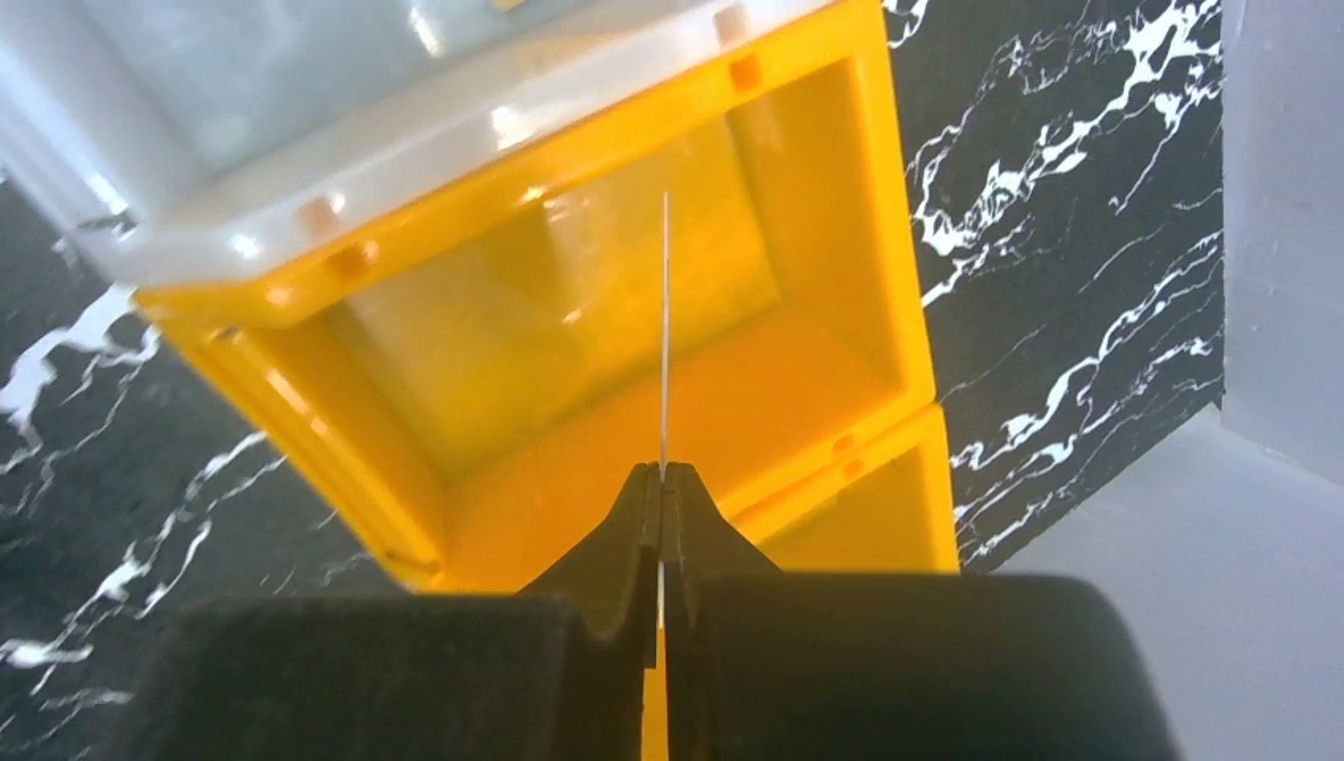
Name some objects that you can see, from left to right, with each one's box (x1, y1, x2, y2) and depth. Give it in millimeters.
- clear plastic container: [0, 0, 827, 287], 178 mm
- yellow plastic bin: [73, 0, 934, 591], 215 mm

